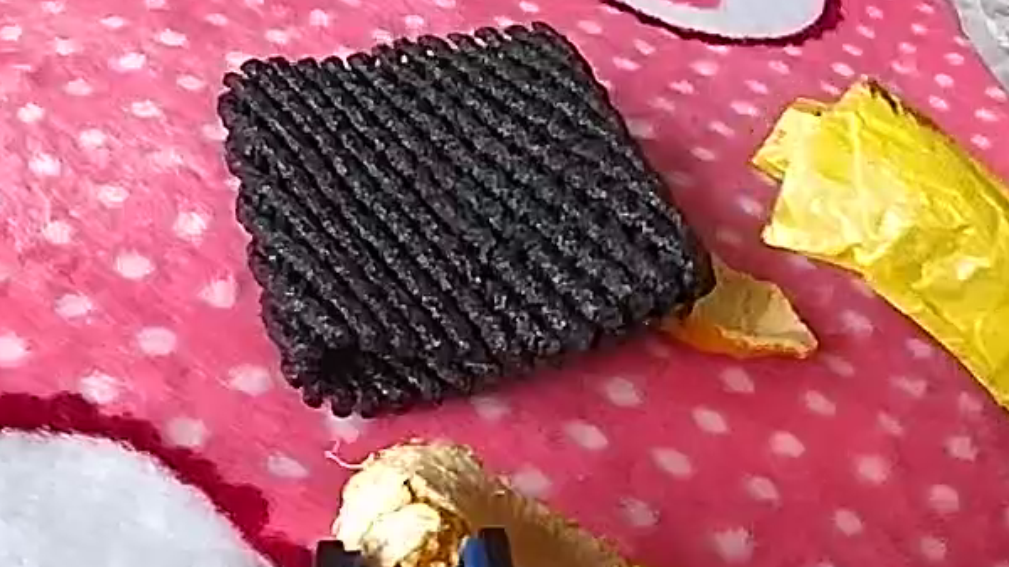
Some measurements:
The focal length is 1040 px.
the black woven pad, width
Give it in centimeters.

Around 8 cm across.

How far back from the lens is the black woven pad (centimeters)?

Approximately 19 cm.

